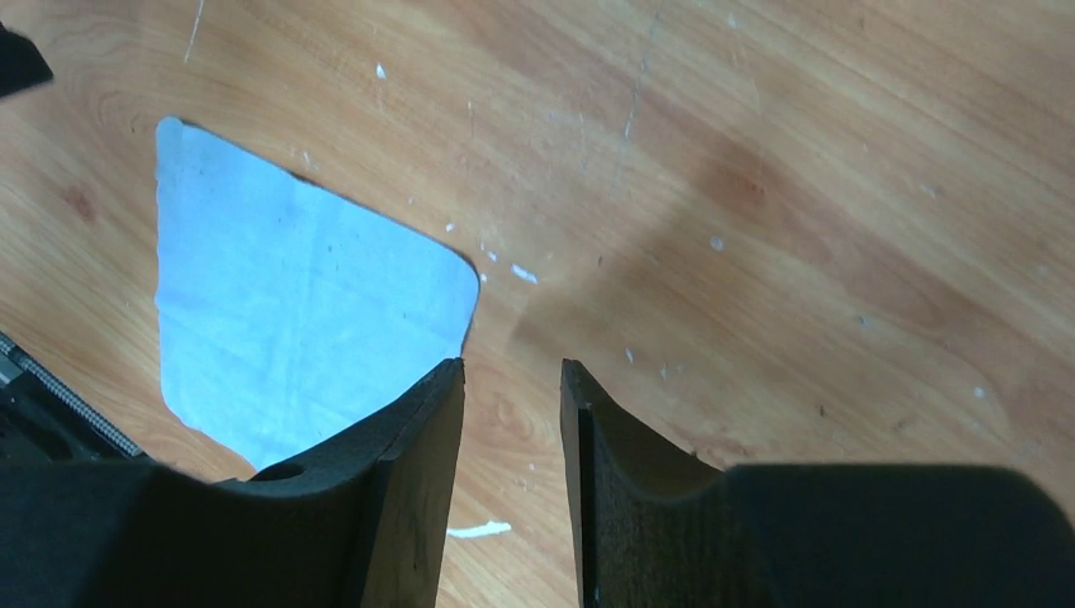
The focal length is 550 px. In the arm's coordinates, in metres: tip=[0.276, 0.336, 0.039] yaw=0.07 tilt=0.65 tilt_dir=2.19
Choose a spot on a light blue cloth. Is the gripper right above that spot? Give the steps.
Light blue cloth: at (315, 300)
Going straight down, the gripper lands at: (537, 345)
Offset right in the image ≈ -0.085 m
Offset up in the image ≈ 0.004 m
Image right, in the arm's axes = (cos(yaw), sin(yaw)) = (cos(0.07), sin(0.07)) = (0.998, 0.070)
Image up, in the arm's axes = (-sin(yaw), cos(yaw)) = (-0.070, 0.998)
Move = offset right × image right + offset up × image up = -0.085 × (0.998, 0.070) + 0.004 × (-0.070, 0.998) = (-0.085, -0.002) m
Goal = tip + move = (0.276, 0.336) + (-0.085, -0.002) = (0.191, 0.334) m
Length of the move = √((-0.085)² + (-0.002)²) = 0.085 m
Lined up (within 0.02 m)? 0.085 ≥ 0.02, so no
